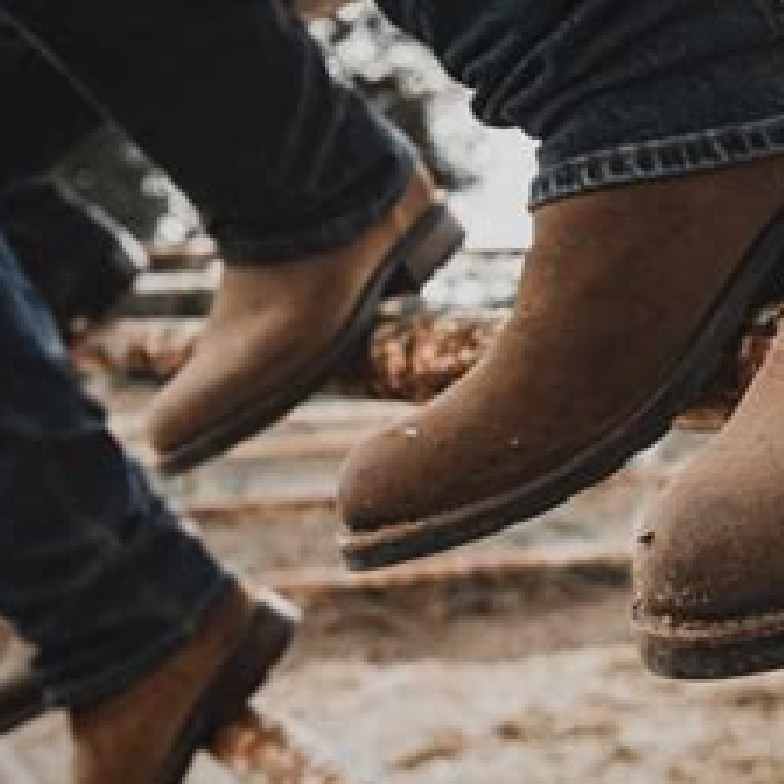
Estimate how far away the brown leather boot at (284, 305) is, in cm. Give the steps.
Edges: (146, 435), (449, 209)
Physical span ≈ 24.8 cm
Span in pixels = √((449 − 146)² + (435 − 209)²) = 378 px
Focal length ≈ 1550 px
Depth = focal length × physical span ÷ span in pixels = 1550 × 24.8 ÷ 378 = 101.7 cm
